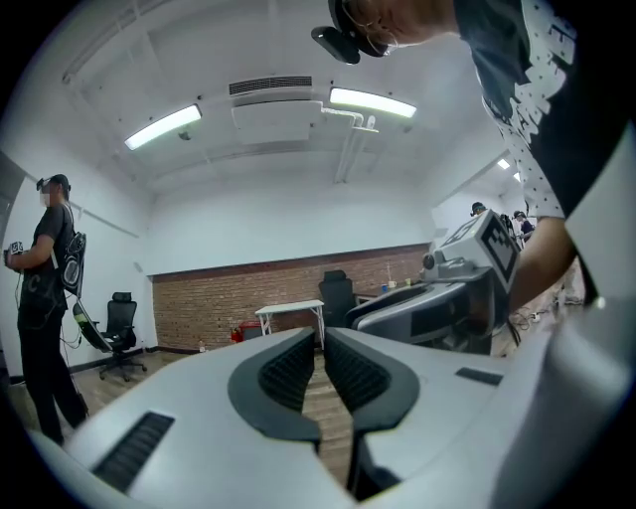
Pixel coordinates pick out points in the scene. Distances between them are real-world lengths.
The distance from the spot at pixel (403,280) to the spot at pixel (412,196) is 6 feet.
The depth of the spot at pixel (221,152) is 7 feet.
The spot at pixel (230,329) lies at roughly 7 feet from the camera.
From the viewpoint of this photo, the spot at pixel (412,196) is 10 feet away.
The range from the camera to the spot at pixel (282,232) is 8 feet.
